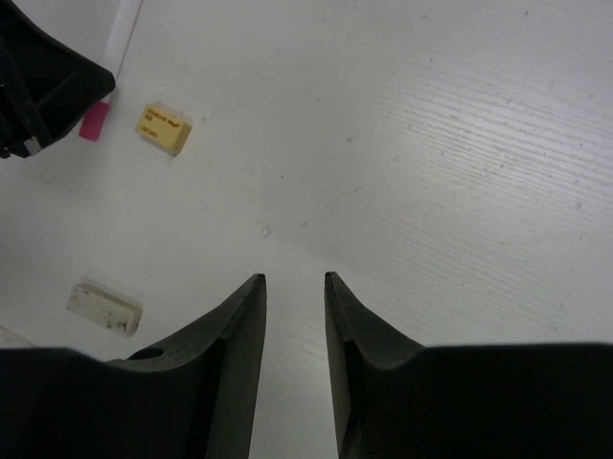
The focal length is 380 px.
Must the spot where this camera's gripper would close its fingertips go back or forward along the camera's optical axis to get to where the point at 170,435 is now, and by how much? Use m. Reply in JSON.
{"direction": "back", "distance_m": 0.093}

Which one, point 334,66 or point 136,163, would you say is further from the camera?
point 136,163

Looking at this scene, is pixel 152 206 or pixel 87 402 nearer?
pixel 87 402

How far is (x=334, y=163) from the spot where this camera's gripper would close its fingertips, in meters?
0.124

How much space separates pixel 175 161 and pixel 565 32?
264 millimetres

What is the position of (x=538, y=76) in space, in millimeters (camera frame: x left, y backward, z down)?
(-141, -229, -96)

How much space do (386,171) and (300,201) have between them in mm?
60

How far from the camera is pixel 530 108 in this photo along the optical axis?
0.230 meters

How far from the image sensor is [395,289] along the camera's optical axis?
24.7 centimetres

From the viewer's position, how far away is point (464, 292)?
0.239 meters

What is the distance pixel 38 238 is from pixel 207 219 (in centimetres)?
14.4

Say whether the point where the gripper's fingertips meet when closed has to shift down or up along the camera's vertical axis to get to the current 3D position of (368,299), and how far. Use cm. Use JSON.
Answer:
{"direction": "down", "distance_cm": 2.5}

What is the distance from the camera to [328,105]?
0.827ft

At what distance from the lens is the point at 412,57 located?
242mm

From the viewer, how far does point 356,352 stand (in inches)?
2.85

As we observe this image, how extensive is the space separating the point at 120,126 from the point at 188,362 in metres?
0.267

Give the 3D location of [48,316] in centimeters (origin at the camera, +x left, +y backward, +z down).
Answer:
(20.5, -29.5, 6.6)

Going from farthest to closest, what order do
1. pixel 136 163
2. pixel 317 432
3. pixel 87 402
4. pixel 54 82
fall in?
pixel 136 163 → pixel 317 432 → pixel 54 82 → pixel 87 402

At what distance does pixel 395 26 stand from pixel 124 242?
24.2 cm

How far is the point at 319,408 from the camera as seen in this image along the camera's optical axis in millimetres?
258

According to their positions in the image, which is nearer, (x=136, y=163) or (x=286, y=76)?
(x=286, y=76)

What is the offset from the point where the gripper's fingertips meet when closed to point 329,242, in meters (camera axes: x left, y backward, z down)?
(-0.019, -0.105, -0.012)

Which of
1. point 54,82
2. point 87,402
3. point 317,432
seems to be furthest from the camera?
point 317,432

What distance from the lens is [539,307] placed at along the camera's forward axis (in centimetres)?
23.1

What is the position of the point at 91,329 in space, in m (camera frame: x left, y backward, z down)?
(0.167, -0.289, 0.075)

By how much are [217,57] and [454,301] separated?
0.757 feet

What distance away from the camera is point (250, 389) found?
0.358ft
